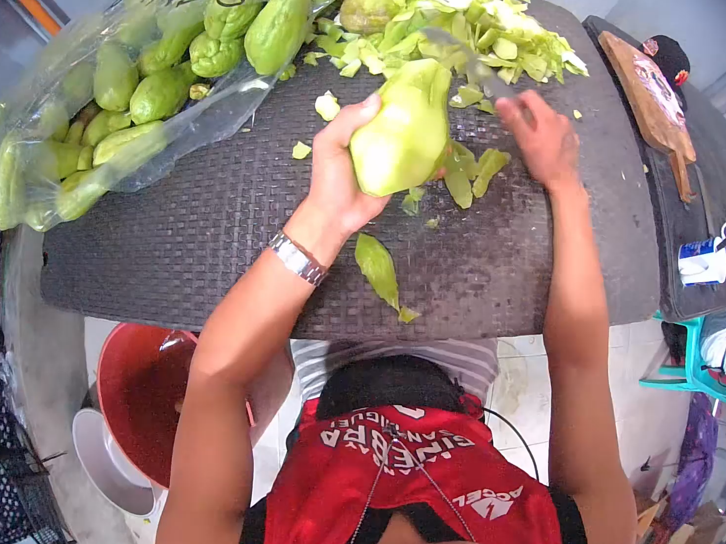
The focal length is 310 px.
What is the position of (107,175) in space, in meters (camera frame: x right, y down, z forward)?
(-0.361, -0.136, 0.299)

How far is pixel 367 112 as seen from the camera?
0.220 m

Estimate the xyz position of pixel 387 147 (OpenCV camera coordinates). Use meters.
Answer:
(0.020, -0.098, 0.225)

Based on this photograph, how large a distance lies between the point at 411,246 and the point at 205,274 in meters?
0.261

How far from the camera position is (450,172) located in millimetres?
360

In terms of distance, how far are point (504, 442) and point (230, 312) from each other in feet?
3.756

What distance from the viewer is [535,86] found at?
37.1 cm

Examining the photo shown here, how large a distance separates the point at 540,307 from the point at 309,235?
0.986 feet

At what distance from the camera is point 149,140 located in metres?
0.321

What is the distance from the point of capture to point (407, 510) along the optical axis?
0.581 feet

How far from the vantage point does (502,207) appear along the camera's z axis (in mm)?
364

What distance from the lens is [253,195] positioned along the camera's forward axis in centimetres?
36.9

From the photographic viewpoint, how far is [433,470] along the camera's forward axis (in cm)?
23.0

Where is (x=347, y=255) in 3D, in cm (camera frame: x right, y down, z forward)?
(-1.8, -1.9, 35.6)

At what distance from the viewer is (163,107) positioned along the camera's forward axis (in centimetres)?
32.2
